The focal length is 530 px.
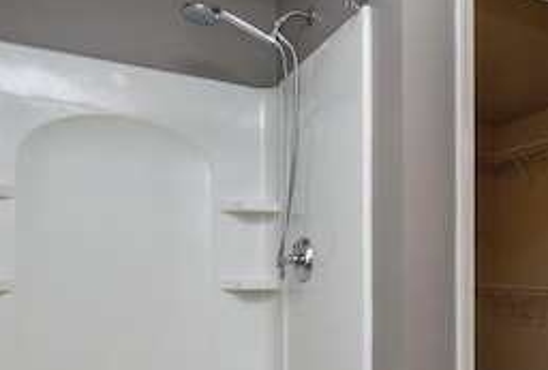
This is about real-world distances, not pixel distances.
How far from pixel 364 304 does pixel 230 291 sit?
88 centimetres

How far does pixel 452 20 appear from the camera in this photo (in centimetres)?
144

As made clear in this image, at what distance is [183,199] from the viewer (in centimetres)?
229

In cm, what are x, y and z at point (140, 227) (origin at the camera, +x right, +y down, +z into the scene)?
(-49, 19, 224)

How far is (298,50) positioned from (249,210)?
2.20 feet

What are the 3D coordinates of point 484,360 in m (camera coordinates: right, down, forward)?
(1.90, 1.59, 4.31)

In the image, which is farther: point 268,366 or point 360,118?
point 268,366

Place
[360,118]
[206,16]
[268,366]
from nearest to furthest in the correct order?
[360,118] < [206,16] < [268,366]

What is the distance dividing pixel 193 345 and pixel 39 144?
94 cm

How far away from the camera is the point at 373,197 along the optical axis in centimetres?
150

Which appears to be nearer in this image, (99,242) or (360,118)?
(360,118)

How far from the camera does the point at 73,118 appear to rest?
7.27 ft

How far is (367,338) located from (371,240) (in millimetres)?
289

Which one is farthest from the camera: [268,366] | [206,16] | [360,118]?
[268,366]

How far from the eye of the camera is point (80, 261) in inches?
85.1

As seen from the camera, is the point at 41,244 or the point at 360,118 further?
the point at 41,244

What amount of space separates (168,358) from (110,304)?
30 centimetres

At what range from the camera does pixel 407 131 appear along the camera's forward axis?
1.37m

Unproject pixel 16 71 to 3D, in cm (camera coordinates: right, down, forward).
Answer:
(-84, -36, 214)

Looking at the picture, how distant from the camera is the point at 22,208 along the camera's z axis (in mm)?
2129

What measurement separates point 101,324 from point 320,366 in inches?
34.2

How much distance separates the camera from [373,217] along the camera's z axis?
1.50 metres

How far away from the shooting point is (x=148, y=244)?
224 cm
